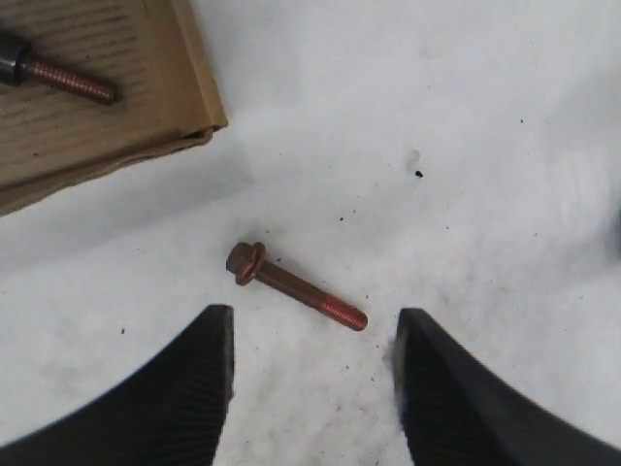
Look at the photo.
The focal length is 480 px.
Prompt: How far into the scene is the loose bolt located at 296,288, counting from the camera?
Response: 216 millimetres

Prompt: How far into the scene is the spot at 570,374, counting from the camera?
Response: 287 millimetres

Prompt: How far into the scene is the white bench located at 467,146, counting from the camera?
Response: 250 millimetres

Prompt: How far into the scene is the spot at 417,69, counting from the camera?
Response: 236 millimetres

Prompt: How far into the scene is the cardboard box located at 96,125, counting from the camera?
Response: 190 millimetres

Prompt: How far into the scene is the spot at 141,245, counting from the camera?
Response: 201 millimetres

